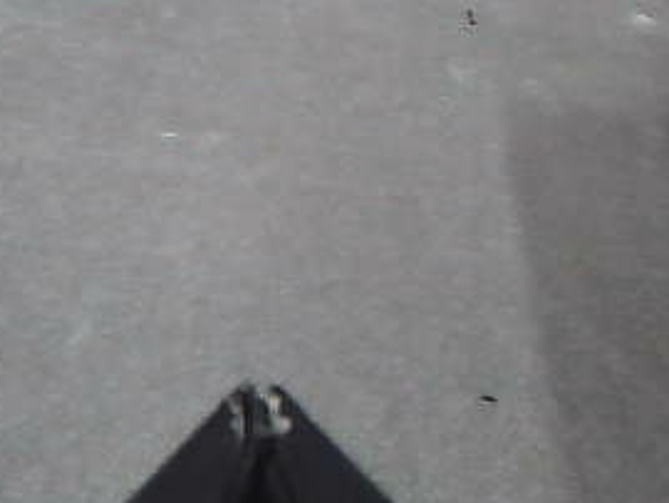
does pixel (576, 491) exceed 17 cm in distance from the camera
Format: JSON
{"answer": true}
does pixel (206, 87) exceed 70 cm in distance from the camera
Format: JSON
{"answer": false}
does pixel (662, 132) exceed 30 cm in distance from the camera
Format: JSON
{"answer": true}
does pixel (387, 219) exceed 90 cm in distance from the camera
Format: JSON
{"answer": false}
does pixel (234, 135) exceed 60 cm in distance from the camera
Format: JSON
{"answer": false}
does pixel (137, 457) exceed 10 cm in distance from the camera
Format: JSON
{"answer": true}
